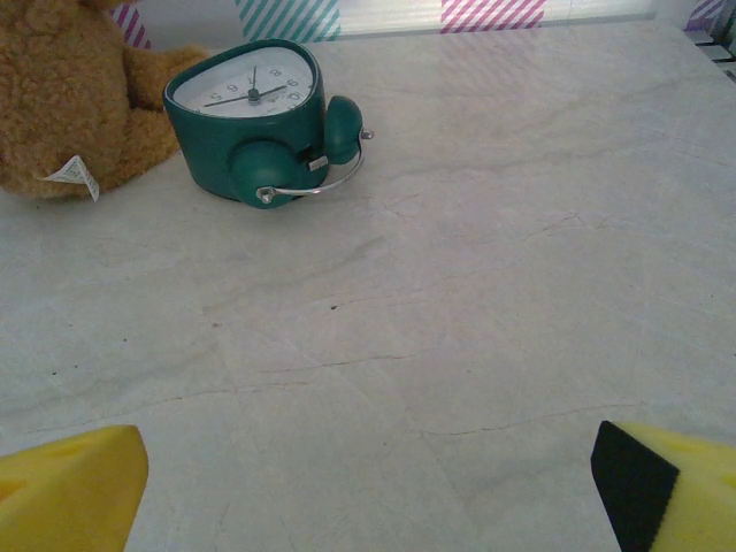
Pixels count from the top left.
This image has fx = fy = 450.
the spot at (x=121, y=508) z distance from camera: 85mm.
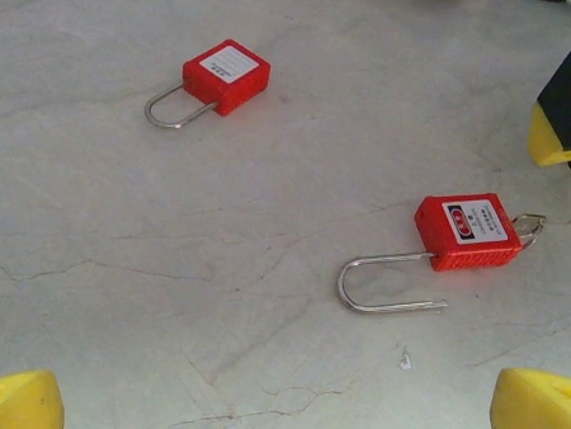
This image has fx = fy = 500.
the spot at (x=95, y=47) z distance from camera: 340mm.
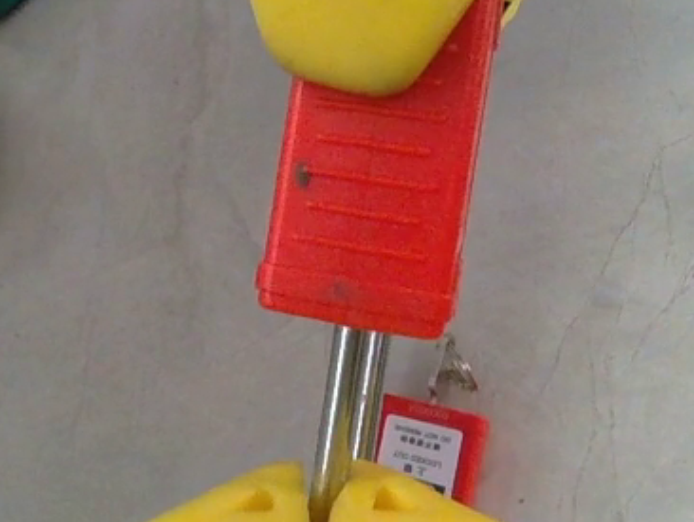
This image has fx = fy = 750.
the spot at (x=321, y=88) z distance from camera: 75mm.
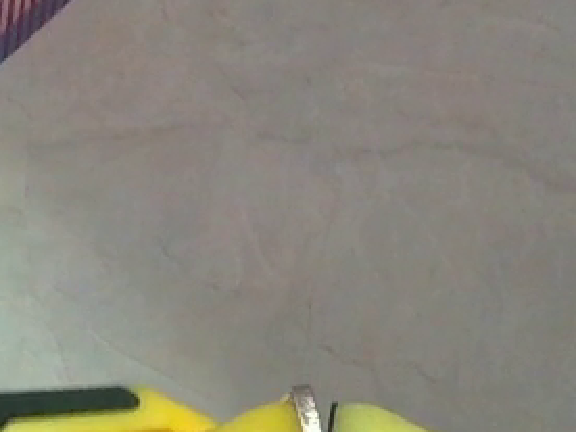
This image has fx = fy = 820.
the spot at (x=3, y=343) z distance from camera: 441mm.
